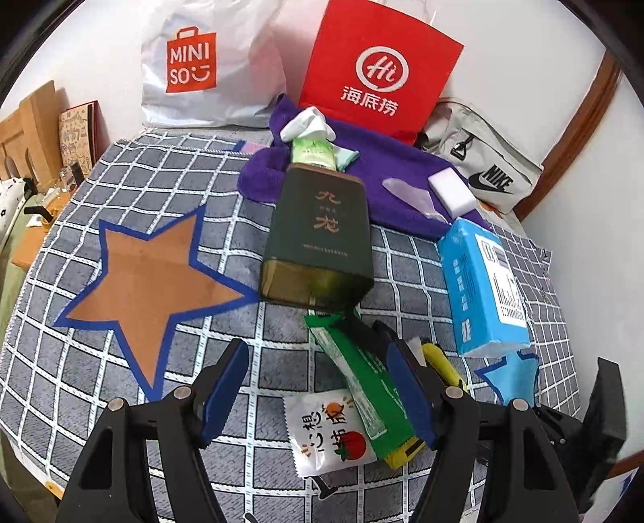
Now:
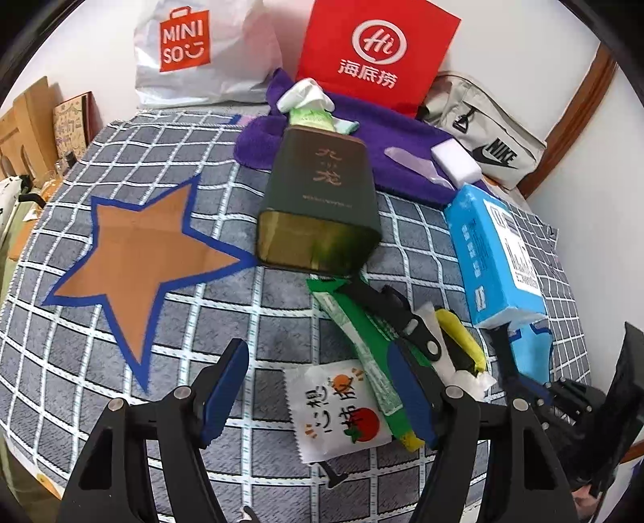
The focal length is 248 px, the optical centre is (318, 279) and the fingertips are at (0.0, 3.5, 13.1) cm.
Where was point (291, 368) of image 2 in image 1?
[290, 395]
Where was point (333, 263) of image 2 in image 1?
[329, 299]
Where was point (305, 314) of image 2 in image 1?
[303, 347]
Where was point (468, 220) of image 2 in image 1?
[459, 255]
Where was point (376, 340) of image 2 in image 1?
[365, 373]
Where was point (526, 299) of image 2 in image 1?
[509, 332]
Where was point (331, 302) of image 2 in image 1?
[326, 337]
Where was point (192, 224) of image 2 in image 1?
[199, 257]
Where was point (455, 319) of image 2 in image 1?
[440, 353]
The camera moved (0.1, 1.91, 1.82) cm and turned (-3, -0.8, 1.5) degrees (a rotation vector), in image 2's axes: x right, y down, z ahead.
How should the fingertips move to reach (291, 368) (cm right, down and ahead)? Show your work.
Match in image 1: (290, 395)
Lens distortion: too large to triangulate
Estimated depth ≈ 15.2 cm
Right of the camera ≈ -1.7 cm
Down from the camera ≈ 5.7 cm
Offset = (right, down, depth) - fingertips = (-1.7, 5.7, 15.2) - (0.0, 3.5, 13.1) = (-1.7, 2.2, 2.1) cm
Between the fingers? no
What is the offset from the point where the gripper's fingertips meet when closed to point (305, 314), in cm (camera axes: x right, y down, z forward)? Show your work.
Match in image 1: (303, 347)
Lens distortion: too large to triangulate
Estimated depth ≈ 17.5 cm
Right of the camera = (x - centre x) · depth / focal length = (305 - 318) · 17.5 / 248 = -0.9 cm
Down from the camera = (y - centre y) · depth / focal length = (314 - 279) · 17.5 / 248 = 2.5 cm
Offset = (right, down, depth) - fingertips = (-0.9, 2.5, 17.5) - (0.0, 3.5, 13.1) = (-0.9, -1.0, 4.4) cm
Between the fingers? no
